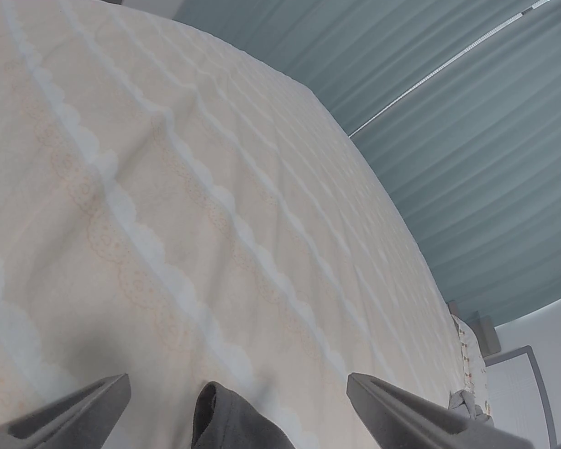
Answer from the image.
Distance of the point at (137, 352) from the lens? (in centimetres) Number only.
8.3
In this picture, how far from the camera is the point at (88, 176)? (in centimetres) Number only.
10.6
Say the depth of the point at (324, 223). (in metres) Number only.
0.311
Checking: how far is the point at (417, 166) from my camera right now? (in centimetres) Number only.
135.8
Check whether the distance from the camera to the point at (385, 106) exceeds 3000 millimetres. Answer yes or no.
No
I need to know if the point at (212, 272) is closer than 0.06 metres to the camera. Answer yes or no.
No
